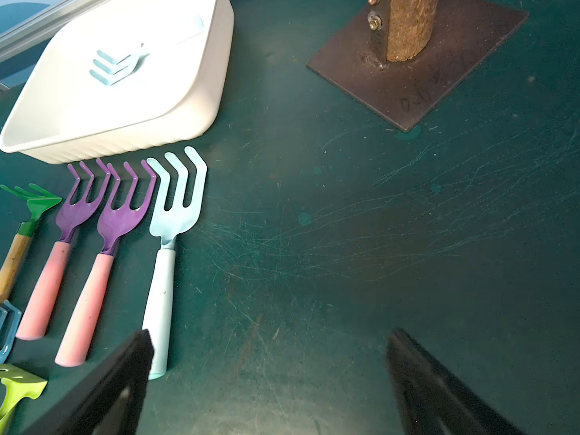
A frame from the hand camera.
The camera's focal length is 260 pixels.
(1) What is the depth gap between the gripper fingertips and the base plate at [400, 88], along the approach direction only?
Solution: 21.7 centimetres
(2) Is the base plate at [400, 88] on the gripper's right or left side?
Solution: right
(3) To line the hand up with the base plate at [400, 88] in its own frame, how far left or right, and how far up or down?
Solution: 13.4 centimetres right, 6.5 centimetres up
